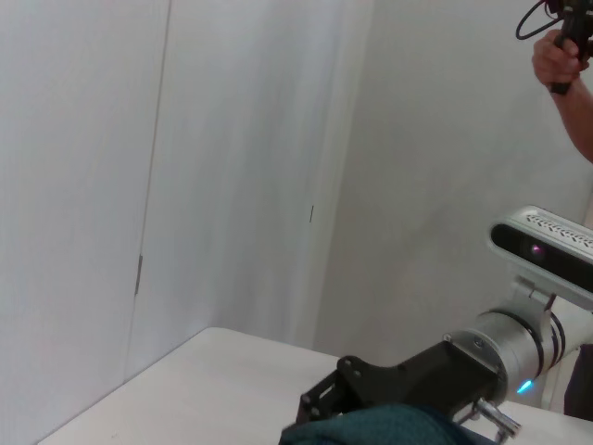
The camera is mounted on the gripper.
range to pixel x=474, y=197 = 1466mm
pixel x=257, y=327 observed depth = 1069mm
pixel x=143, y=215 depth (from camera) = 563mm
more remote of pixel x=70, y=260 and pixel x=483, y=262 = pixel x=483, y=262
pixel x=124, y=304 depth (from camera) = 572mm
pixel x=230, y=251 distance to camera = 822mm
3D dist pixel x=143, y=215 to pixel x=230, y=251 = 270mm
